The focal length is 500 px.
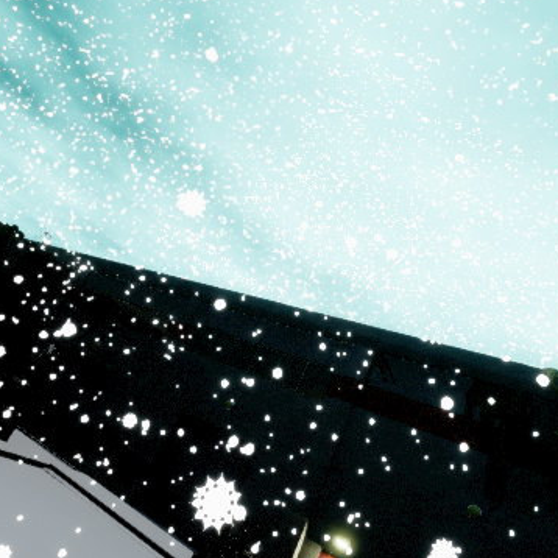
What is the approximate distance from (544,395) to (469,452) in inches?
131

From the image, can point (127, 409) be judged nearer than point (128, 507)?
No

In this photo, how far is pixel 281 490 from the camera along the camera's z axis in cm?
2088

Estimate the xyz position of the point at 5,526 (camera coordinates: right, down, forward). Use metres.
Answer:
(-7.42, 6.68, 14.88)

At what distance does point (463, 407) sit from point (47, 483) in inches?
663

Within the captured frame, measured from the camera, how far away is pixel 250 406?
23.6 metres

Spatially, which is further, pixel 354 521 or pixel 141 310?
pixel 141 310

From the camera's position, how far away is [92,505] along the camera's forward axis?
21497 mm

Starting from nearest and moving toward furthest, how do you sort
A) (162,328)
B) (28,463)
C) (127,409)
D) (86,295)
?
1. (28,463)
2. (127,409)
3. (162,328)
4. (86,295)

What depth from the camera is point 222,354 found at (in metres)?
26.1

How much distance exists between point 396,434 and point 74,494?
44.0 ft

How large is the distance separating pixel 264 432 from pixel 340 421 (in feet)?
12.1

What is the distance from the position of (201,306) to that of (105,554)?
539 inches

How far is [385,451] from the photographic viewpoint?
19.6 m

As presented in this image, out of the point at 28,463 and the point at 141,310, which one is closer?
the point at 28,463

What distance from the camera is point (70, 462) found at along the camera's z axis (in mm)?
27222

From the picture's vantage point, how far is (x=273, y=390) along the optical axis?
76.7 feet

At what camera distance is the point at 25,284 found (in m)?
26.6

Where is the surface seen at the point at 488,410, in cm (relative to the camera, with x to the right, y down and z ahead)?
(769, 476, 1835)

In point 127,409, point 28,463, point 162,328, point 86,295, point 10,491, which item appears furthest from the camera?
point 86,295

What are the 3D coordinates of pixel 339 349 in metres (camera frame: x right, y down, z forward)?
(2.77, 3.14, 22.75)

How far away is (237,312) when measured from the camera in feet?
88.2

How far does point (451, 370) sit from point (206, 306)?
45.7 ft
